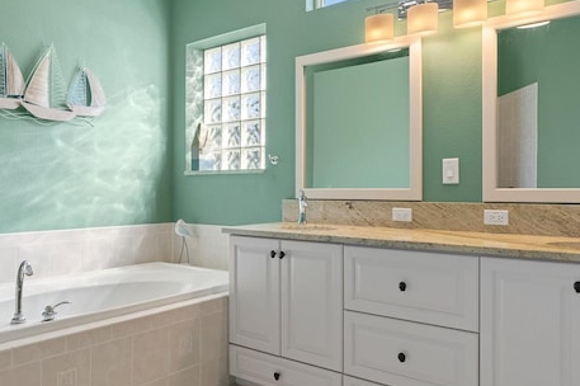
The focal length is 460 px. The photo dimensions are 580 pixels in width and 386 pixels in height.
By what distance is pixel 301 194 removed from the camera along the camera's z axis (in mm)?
2819

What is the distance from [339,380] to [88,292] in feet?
5.60

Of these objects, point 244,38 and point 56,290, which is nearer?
point 56,290

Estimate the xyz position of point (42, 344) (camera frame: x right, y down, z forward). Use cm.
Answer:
(-97, 59, 187)

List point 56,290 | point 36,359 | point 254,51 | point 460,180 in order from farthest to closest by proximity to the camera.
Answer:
point 254,51 → point 56,290 → point 460,180 → point 36,359

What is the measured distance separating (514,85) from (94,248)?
2803mm

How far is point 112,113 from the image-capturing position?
132 inches

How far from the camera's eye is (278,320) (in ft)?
7.66

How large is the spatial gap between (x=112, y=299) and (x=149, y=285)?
0.77 feet

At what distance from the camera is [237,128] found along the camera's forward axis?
355 centimetres

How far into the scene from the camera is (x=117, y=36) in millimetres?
3383

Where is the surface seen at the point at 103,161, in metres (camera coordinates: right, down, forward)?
(-1.29, -0.22, 3.31)

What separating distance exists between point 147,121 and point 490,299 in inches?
111

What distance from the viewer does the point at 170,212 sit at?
3.79m

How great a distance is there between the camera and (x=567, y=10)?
2.02 metres

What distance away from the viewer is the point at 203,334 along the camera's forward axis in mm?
2461

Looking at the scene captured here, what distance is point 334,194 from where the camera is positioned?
2760mm

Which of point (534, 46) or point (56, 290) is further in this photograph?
point (56, 290)

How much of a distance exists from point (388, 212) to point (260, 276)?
0.78 metres

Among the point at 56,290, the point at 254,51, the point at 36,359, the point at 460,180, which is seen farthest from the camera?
the point at 254,51

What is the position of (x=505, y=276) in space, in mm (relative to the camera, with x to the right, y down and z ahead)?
(792, 305, 1652)

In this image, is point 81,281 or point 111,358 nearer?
point 111,358

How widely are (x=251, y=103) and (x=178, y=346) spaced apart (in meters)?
1.82
